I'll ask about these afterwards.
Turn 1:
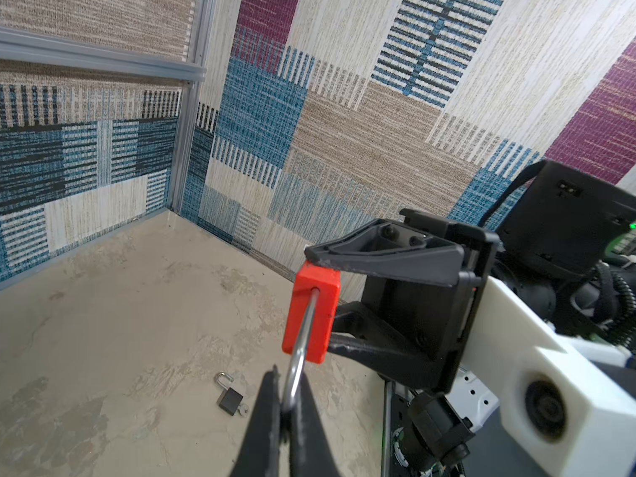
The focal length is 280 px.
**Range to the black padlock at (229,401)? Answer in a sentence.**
The distance between the lens and the black padlock at (229,401) is 46.1 centimetres.

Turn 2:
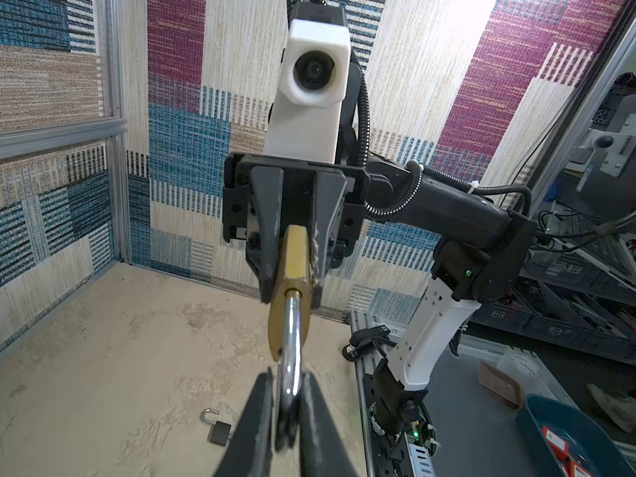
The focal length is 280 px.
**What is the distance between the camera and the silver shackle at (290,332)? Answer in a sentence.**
Judging by eye, the silver shackle at (290,332) is 9.8 centimetres from the camera.

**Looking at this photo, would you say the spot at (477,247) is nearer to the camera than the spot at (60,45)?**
yes

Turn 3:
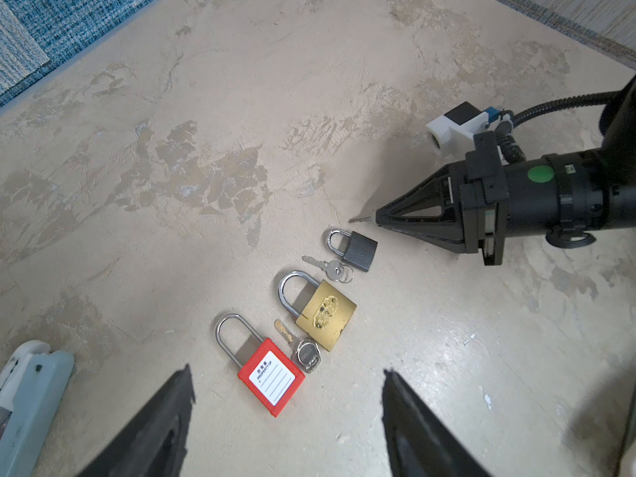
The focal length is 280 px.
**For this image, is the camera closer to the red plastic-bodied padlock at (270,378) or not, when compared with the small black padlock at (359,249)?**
yes

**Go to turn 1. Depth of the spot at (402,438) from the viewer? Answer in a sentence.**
The spot at (402,438) lies at roughly 52.2 centimetres from the camera.

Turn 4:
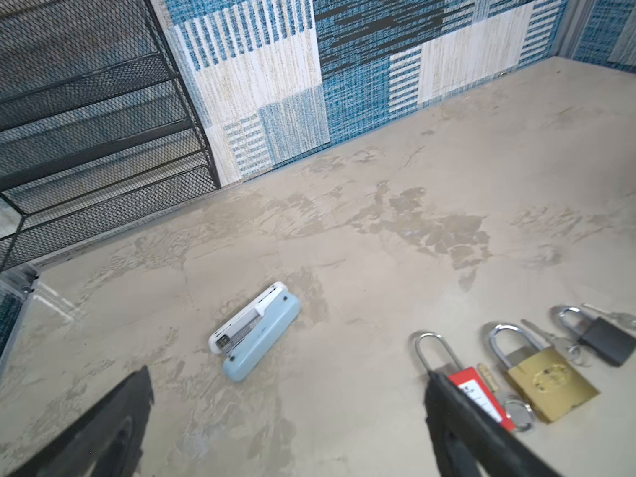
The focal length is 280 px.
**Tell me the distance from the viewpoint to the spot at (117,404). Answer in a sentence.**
The image puts the spot at (117,404) at a depth of 7.6 centimetres.

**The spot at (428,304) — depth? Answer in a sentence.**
The spot at (428,304) has a depth from the camera of 32.9 centimetres.

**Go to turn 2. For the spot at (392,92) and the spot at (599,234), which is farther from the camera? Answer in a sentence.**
Between the spot at (392,92) and the spot at (599,234), the object deeper in the scene is the spot at (392,92).

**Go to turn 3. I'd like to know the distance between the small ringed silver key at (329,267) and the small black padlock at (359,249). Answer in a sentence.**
The small ringed silver key at (329,267) and the small black padlock at (359,249) are 3.6 centimetres apart.

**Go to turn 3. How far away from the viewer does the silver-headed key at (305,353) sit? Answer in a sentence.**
The silver-headed key at (305,353) lies at roughly 26.4 centimetres from the camera.

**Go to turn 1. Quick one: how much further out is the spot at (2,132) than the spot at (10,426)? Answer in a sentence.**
Subtracting the depth of the spot at (10,426) from that of the spot at (2,132) gives 5.0 centimetres.

